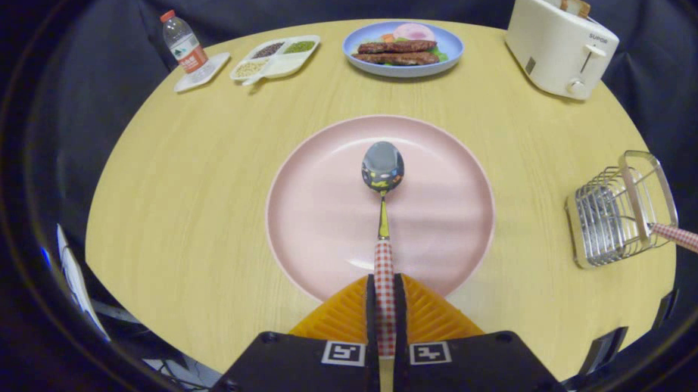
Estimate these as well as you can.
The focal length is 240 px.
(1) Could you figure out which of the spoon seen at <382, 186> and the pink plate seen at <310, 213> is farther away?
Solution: Out of the spoon seen at <382, 186> and the pink plate seen at <310, 213>, the one further from the camera is the pink plate.
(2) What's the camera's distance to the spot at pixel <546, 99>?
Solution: The spot at pixel <546, 99> has a depth from the camera of 10.0 inches.
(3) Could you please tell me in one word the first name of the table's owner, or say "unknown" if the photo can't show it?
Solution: Unknown
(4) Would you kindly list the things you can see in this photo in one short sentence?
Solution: I can see a spoon, a pink plate, a bottle, a divided white tray, a plate of food, a toaster and a wire basket on a table.
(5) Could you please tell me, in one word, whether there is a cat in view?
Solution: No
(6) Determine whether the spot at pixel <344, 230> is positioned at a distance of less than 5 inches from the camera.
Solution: No.
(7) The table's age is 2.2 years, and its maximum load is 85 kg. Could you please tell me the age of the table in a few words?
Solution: 2.2 years
